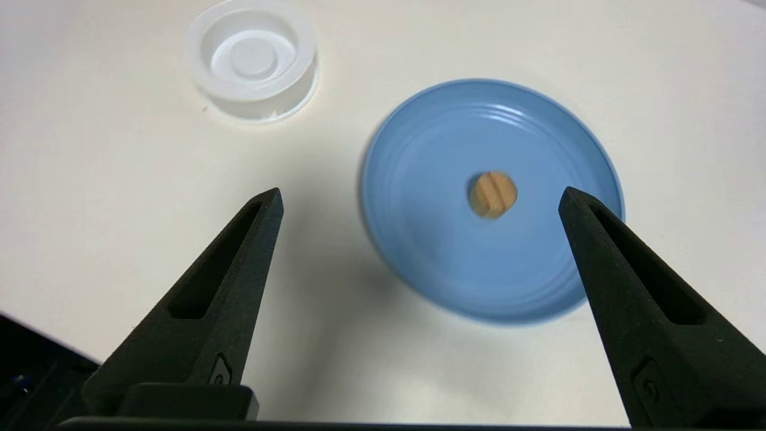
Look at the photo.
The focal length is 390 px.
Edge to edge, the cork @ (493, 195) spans 3.7cm.
